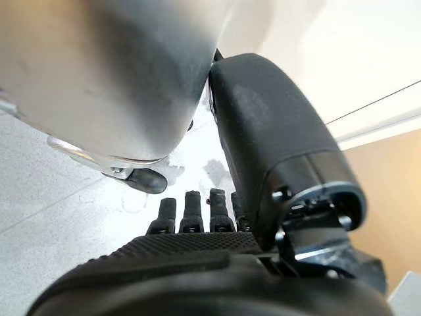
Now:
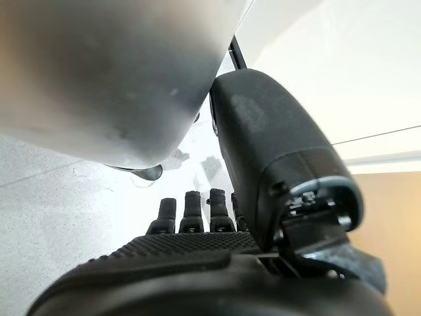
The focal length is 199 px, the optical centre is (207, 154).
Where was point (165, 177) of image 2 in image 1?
[169, 189]
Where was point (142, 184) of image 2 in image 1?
[149, 199]
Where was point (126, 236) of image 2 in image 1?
hidden
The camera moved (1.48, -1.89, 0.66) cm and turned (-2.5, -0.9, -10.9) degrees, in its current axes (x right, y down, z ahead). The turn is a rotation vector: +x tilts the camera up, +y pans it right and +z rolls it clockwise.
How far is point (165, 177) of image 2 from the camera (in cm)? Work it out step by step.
In image 1: (169, 189)
Lens distortion: small
With the camera's turn undone = (169, 189) rotated by (2.5, 0.9, 10.9) degrees = (167, 173)
Parallax in y = 173 − 177 = -4 px, too small to triangulate
Depth ≈ 72.6 cm
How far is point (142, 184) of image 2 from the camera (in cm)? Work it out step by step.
In image 1: (149, 199)
Lens distortion: small
With the camera's turn undone = (149, 199) rotated by (2.5, 0.9, 10.9) degrees = (146, 179)
Parallax in y = 179 − 184 = -5 px, too small to triangulate
Depth ≈ 70.2 cm
